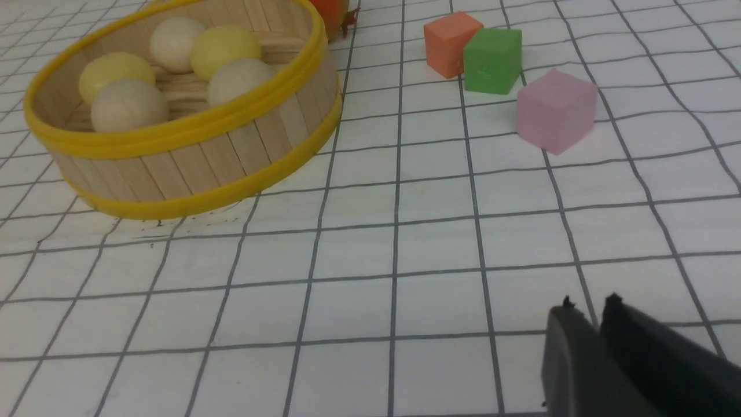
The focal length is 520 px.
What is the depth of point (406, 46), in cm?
47.1
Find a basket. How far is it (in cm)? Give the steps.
Pixel: (191, 150)
Edge pixels: (40, 142), (335, 69)
Size in pixels = √((335 - 40)² + (142 - 69)²) = 304 px
Actual size ≈ 20.1 cm
Distance = focal length · actual size / size in pixels = 520 · 20.1 / 304 = 34.4 cm
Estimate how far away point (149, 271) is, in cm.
31.9
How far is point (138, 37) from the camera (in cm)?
44.9
